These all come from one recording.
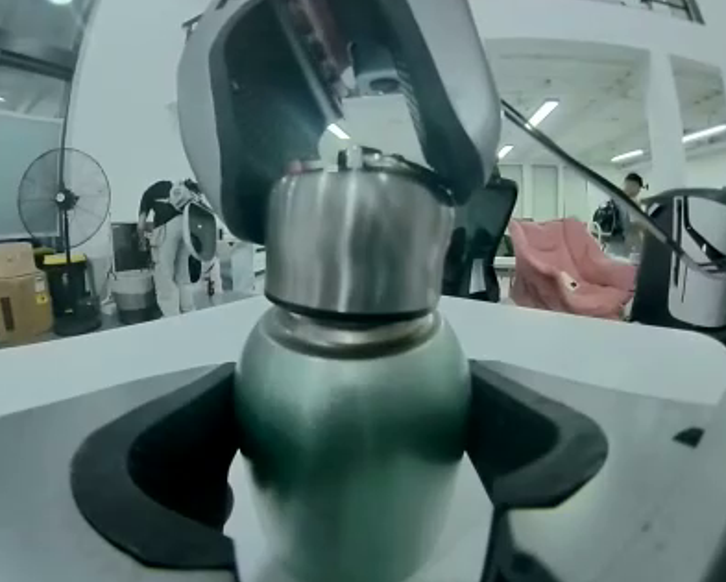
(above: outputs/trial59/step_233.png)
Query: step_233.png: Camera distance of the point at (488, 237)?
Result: 1.27 m
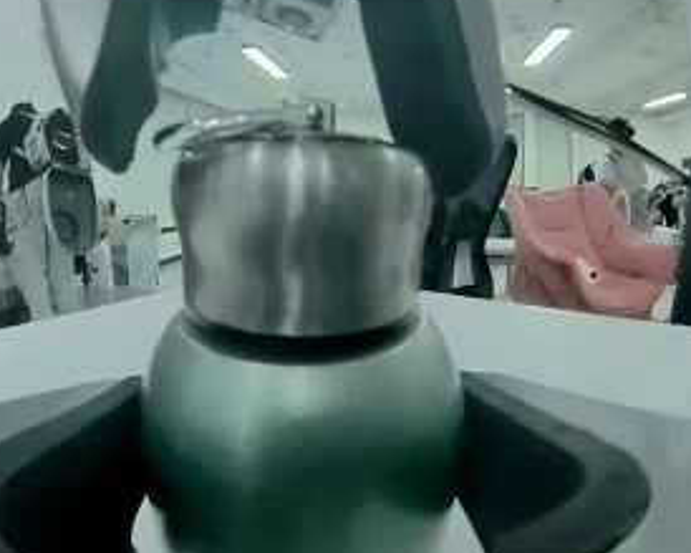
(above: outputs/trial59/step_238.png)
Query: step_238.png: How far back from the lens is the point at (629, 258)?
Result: 1.59 m
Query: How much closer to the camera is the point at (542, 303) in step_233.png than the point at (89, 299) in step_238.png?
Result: 1.14 m
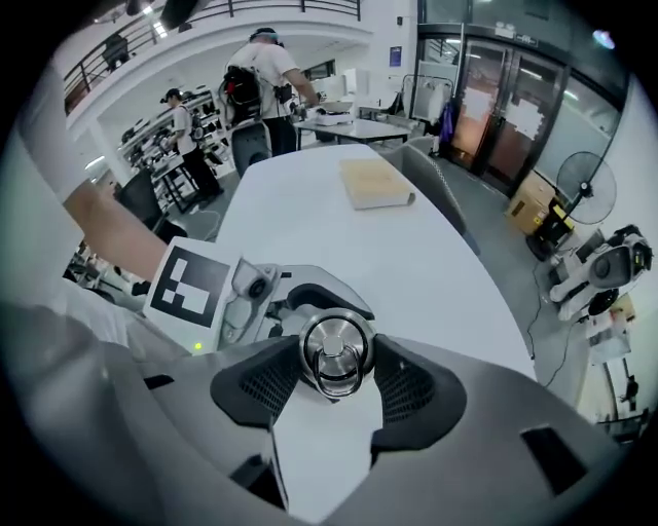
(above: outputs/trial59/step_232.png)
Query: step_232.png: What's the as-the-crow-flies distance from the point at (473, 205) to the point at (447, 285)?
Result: 2.41 m
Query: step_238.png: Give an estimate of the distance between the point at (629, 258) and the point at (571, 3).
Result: 2.78 m
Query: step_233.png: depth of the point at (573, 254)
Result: 1.69 m
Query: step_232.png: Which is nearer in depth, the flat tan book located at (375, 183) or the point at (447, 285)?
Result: the point at (447, 285)
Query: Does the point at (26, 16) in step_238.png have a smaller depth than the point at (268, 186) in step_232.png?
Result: nope
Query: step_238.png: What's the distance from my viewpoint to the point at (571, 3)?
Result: 2.76 m
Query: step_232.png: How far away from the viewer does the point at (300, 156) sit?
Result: 0.61 m
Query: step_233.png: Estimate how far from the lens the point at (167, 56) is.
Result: 2.33 m
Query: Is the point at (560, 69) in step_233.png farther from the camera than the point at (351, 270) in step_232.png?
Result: yep
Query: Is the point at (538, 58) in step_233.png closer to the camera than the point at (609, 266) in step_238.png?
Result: nope
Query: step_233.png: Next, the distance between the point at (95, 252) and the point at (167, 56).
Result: 2.72 m
